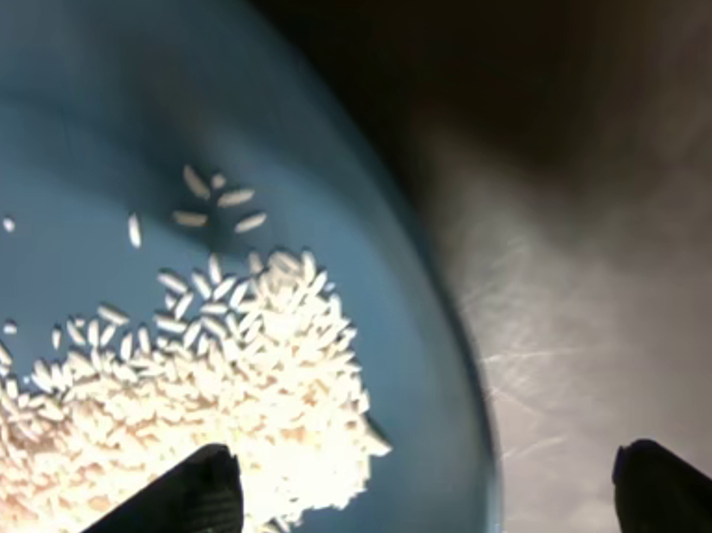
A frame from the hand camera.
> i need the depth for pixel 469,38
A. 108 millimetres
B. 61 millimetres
A
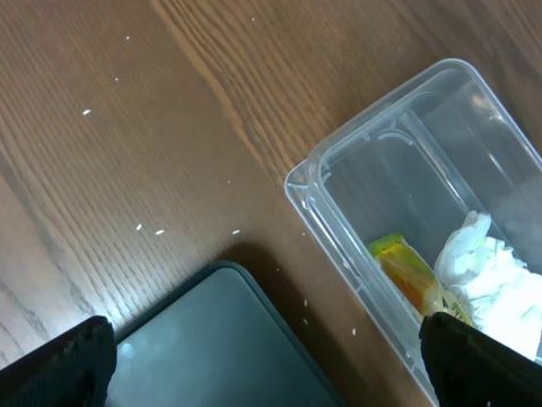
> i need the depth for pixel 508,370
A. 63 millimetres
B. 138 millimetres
A
